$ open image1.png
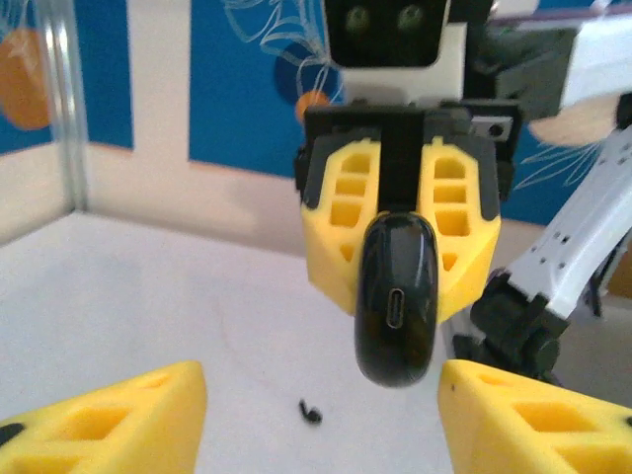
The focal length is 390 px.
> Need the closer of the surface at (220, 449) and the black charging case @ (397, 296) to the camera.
The black charging case @ (397, 296)
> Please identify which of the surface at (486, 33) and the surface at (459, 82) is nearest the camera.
The surface at (459, 82)
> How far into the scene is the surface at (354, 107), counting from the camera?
Roughly 16.7 cm
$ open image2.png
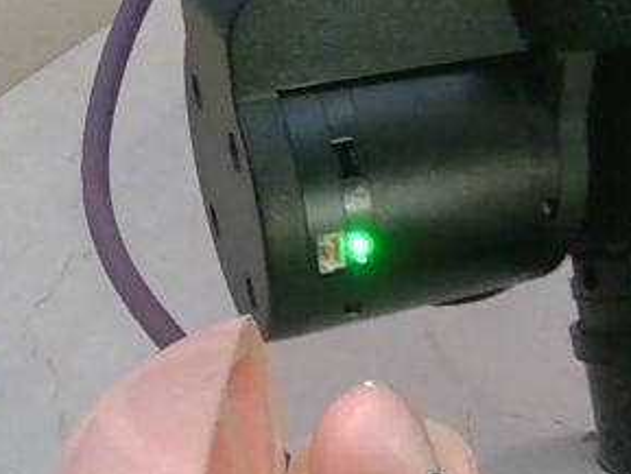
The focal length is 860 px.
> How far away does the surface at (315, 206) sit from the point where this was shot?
Roughly 13.3 cm
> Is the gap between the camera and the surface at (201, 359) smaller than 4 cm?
No
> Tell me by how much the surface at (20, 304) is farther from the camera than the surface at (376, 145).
Roughly 32.8 cm
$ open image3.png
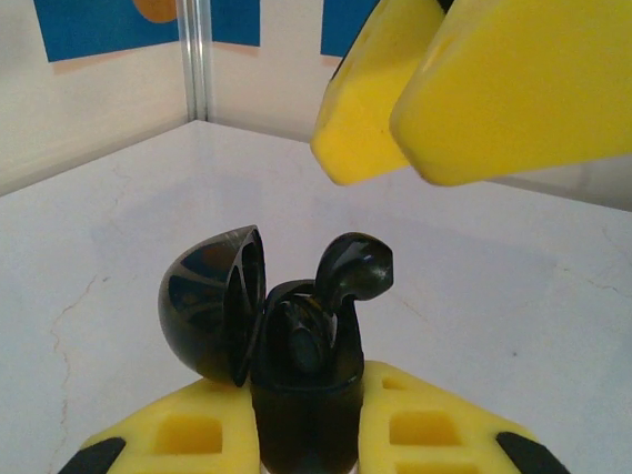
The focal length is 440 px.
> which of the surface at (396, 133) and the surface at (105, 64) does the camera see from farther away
The surface at (105, 64)
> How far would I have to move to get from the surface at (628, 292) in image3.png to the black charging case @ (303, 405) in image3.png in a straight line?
Roughly 43.8 cm
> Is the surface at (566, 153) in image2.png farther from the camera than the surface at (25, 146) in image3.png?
No
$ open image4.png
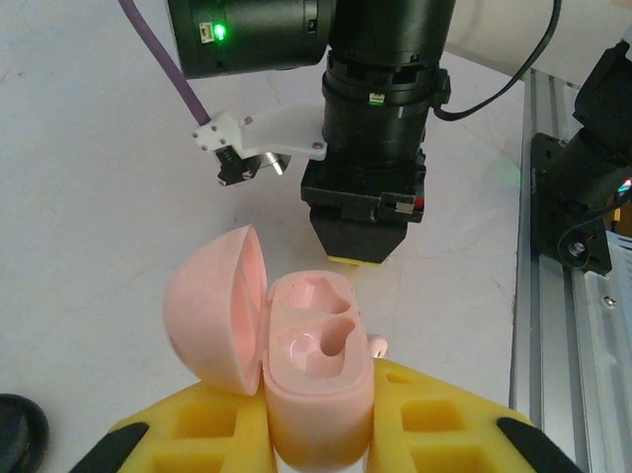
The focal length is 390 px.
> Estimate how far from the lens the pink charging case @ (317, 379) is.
Roughly 6.6 cm
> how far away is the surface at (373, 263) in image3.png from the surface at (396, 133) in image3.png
Roughly 2.4 cm
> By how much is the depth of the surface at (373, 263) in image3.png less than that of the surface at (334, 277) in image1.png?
4.6 cm
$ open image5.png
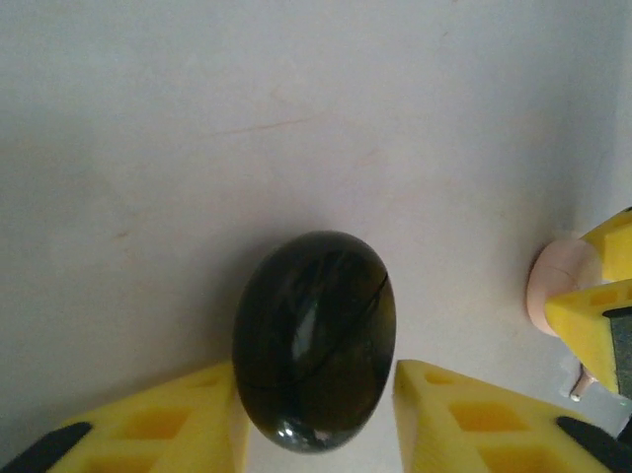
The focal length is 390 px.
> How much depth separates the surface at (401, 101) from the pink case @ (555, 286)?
Roughly 6.1 cm
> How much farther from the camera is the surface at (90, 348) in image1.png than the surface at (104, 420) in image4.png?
25.3 cm
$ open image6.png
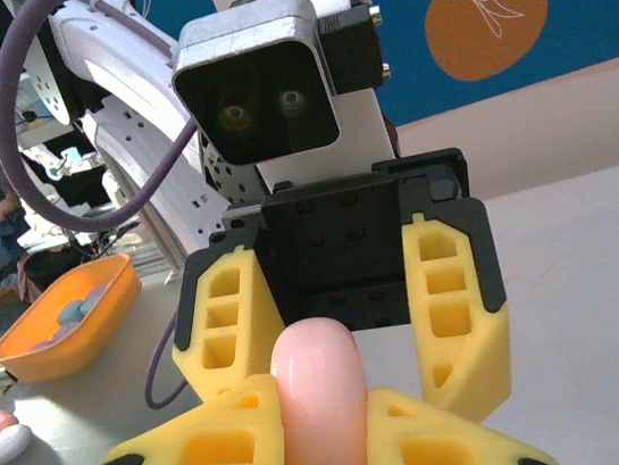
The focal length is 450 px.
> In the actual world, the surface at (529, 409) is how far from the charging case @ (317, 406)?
Roughly 35.6 cm
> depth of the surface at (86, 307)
Roughly 74.4 cm
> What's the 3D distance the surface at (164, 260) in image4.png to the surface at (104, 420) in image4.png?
Roughly 10.2 cm
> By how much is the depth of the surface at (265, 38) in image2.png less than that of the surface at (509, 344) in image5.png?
6.1 cm
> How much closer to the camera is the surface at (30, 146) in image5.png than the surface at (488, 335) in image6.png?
4.6 cm
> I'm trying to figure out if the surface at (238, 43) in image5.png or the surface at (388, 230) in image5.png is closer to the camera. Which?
The surface at (238, 43) in image5.png
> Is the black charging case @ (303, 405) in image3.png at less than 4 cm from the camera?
No
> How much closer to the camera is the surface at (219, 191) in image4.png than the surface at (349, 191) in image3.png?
23.9 cm
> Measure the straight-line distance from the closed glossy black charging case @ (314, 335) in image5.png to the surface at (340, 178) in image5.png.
Roughly 5.0 cm
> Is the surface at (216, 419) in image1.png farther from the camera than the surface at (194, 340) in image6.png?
Yes
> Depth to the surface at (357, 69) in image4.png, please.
Roughly 17.8 cm
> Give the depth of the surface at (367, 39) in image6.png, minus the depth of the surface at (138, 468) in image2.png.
6.3 cm
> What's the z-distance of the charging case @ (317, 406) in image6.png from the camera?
Roughly 7.9 cm
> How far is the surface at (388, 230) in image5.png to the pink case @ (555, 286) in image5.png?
Roughly 10.8 cm
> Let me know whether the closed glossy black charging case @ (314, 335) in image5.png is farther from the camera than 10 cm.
No
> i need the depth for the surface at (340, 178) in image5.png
Roughly 10.7 cm
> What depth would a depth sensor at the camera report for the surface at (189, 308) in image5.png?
Roughly 8.5 cm
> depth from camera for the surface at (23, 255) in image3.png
Roughly 39.7 cm
